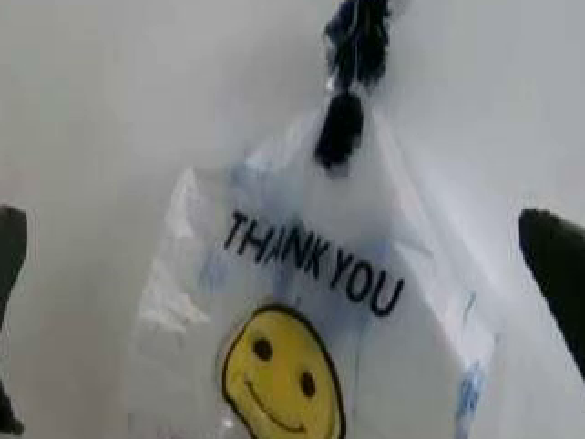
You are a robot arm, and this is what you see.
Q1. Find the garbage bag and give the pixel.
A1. column 297, row 374

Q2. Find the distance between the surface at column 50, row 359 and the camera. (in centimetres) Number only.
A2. 64.8

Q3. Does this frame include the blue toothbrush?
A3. No.

